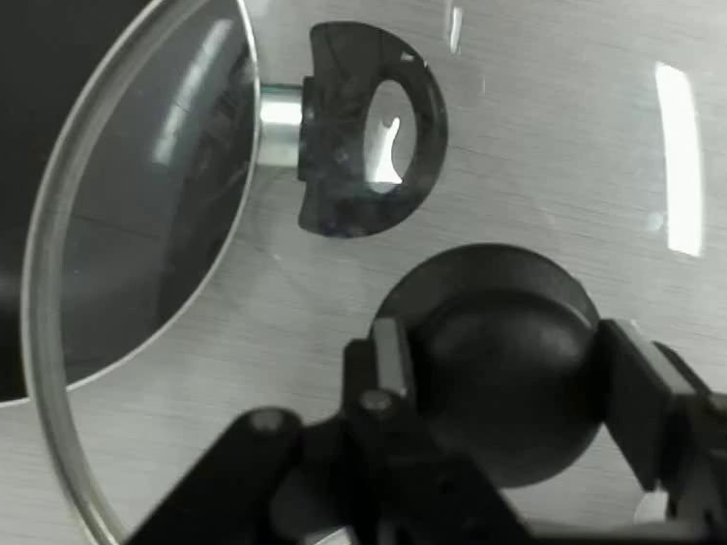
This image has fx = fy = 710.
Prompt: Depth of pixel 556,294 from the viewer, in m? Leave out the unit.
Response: 0.158

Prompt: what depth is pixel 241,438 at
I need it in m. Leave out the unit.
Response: 0.114

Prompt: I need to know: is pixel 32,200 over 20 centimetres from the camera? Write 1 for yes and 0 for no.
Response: 1

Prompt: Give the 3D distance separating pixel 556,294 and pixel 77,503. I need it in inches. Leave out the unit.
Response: 6.0

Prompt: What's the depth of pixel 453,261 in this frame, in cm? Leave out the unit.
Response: 17.0

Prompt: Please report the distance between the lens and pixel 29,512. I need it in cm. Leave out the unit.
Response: 41.8

